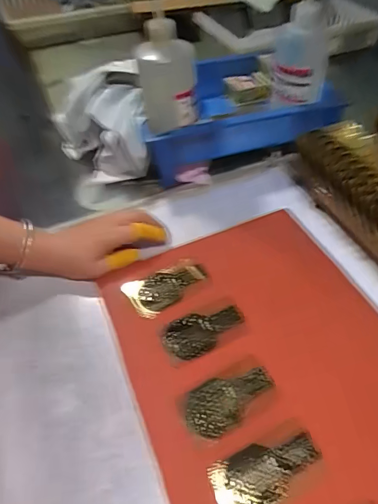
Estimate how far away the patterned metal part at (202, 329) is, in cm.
39.0
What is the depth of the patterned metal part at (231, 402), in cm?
34.2
